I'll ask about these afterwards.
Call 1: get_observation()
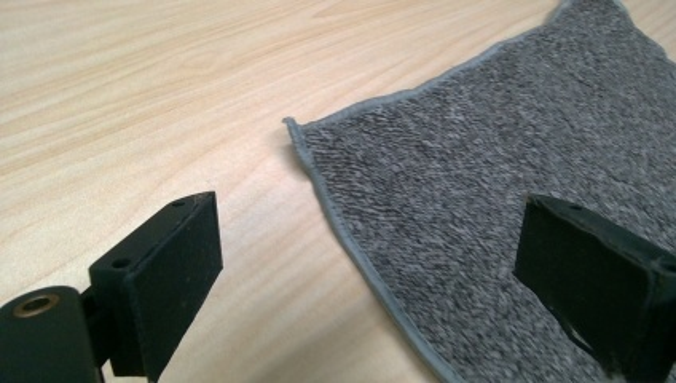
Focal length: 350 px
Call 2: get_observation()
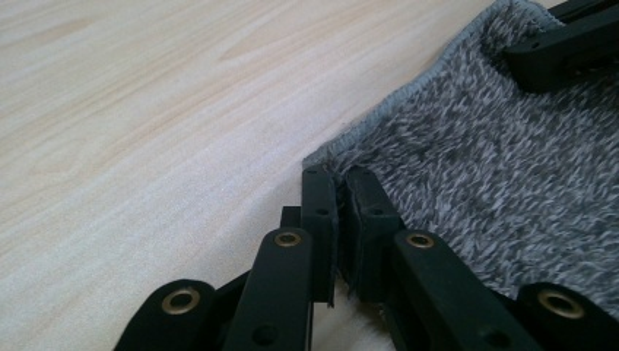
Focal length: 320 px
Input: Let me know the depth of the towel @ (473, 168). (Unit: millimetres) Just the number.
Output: 108
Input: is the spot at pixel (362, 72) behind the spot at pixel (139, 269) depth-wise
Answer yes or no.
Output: yes
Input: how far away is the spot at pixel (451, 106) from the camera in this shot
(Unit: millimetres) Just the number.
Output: 114
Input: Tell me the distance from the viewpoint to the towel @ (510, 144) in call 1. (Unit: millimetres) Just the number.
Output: 187
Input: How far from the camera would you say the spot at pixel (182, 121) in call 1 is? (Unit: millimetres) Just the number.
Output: 159
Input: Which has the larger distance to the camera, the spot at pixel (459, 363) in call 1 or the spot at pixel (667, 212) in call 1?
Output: spot at pixel (667, 212) in call 1
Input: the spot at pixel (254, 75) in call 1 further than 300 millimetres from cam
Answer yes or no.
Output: no
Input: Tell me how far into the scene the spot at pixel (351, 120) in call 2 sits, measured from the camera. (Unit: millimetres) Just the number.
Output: 135
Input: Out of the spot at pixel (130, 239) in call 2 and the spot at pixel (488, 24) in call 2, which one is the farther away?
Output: spot at pixel (488, 24) in call 2
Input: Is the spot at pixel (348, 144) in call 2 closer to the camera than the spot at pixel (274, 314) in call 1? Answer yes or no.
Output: yes
